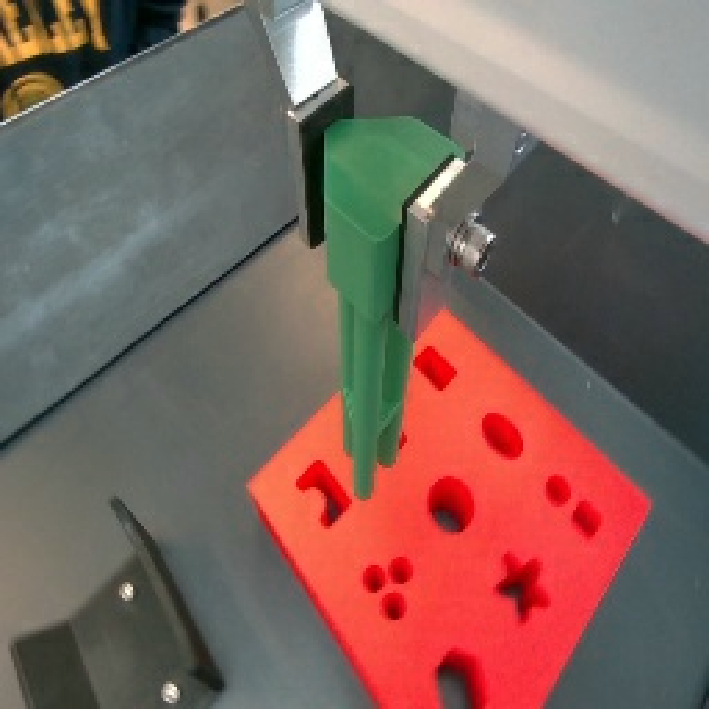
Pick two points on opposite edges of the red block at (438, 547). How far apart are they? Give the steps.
Physical span ≈ 23.0 cm
Edge pixels: (344, 647), (562, 418)
Span in the image = √((562 - 344)² + (647 - 418)²) = 316 px
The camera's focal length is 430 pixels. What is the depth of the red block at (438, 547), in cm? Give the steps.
Distance from the camera = focal length × physical span / span in the image = 430 × 23.0 / 316 = 31.3 cm
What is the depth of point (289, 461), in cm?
36.3
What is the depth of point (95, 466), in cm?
42.2
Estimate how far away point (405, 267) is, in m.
0.119
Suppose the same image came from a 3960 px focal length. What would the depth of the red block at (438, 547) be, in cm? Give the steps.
Distance from the camera = focal length × physical span / span in the image = 3960 × 23.0 / 316 = 288.2 cm
